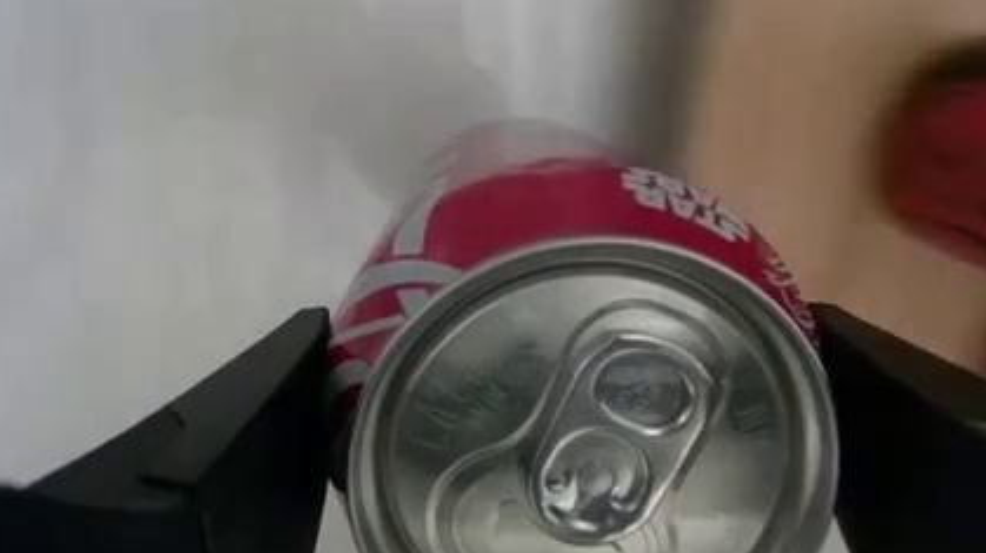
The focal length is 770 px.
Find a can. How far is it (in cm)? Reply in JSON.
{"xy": [584, 412], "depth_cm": 8.5}
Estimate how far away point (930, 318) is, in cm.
25.6
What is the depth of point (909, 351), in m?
0.090
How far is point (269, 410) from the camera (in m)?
0.082
